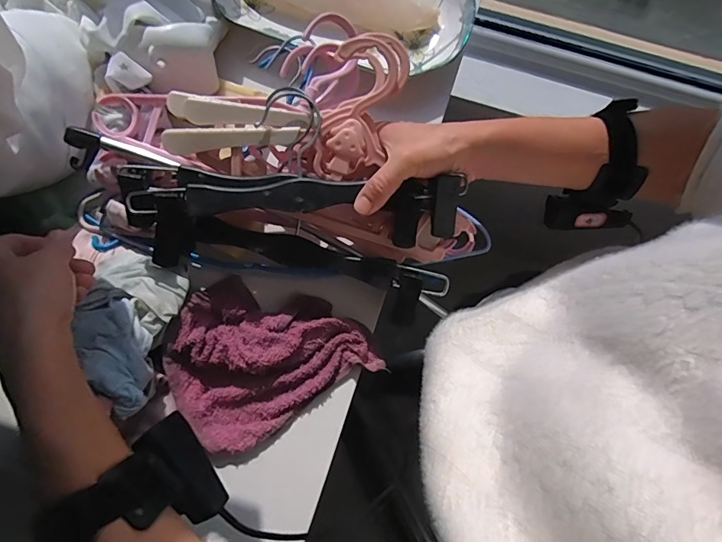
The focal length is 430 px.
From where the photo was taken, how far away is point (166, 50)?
404mm

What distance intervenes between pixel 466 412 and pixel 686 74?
0.689 m

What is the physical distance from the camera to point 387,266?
39.0 centimetres

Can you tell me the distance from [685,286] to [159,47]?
1.478ft

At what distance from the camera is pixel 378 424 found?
2.115 feet

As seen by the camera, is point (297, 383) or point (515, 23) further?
point (515, 23)

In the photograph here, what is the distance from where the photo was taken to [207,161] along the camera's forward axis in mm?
385

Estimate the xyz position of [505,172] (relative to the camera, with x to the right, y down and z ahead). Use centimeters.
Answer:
(12.3, -8.4, 36.7)

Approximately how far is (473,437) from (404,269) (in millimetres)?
161

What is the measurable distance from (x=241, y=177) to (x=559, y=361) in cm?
28.8

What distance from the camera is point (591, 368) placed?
0.247 metres

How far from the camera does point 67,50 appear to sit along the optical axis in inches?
16.19

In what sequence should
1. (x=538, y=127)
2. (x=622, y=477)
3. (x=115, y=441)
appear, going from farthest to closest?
(x=538, y=127)
(x=115, y=441)
(x=622, y=477)

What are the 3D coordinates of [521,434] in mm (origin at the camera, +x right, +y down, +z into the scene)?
(92, 93, 245)

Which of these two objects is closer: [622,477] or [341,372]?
[622,477]

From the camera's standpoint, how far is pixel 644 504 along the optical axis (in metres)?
0.163

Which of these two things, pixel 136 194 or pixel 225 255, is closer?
pixel 136 194

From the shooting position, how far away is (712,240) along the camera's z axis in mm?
223

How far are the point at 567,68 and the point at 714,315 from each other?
0.620 m

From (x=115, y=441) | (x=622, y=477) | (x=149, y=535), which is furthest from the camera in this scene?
(x=115, y=441)

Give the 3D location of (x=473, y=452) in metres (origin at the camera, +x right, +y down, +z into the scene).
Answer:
(0.069, 0.111, 0.263)

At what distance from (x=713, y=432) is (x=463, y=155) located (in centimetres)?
24.3

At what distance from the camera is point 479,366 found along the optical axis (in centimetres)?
32.3
